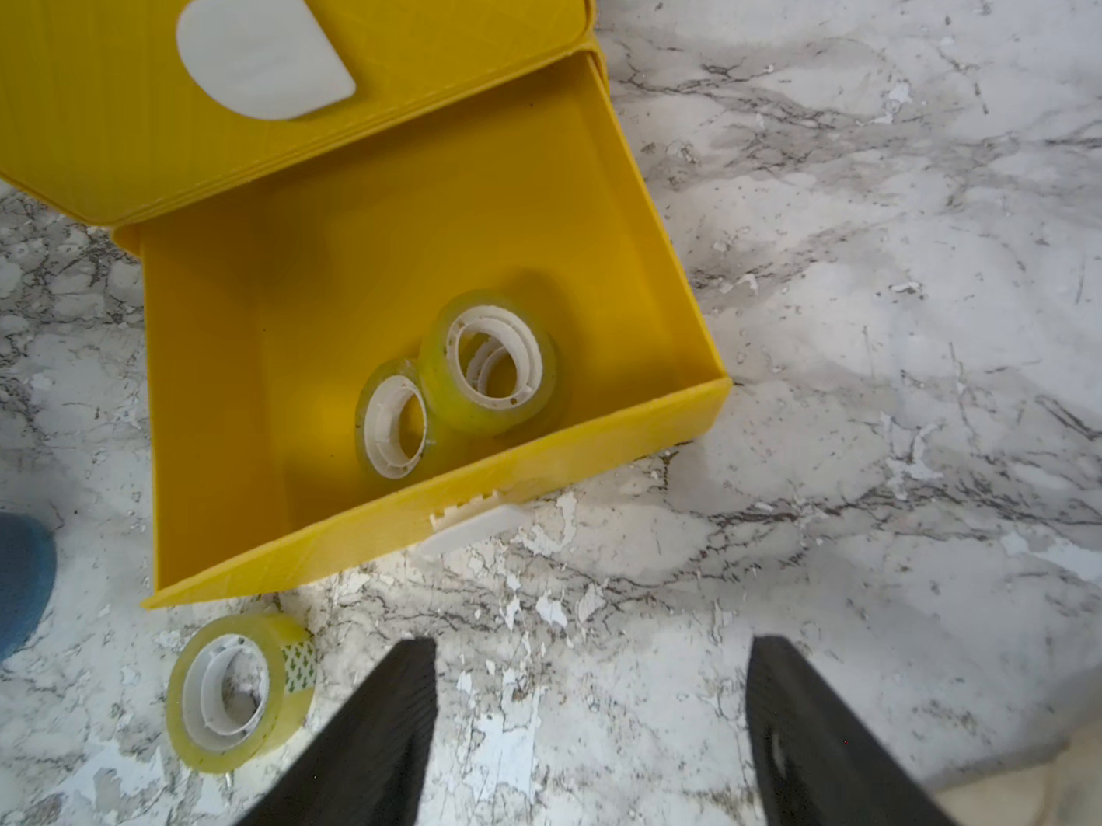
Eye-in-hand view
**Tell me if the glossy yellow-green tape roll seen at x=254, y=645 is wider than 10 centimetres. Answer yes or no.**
no

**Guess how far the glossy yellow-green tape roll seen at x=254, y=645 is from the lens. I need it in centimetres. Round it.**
about 19 centimetres

